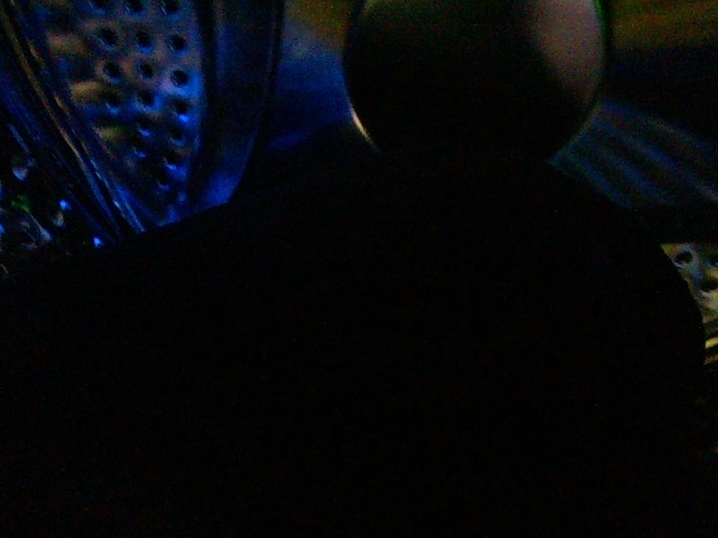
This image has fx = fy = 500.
Q: how far is it the point at [482, 65] to the point at [108, 415]
(in cm)
A: 22.4 cm
Q: Checking: how far is the point at [138, 72] from my camera right now? (in cm)
A: 27.3 cm
Q: How far into the scene is the point at [108, 415], counting from the camera? (in cm)
A: 4.9 cm
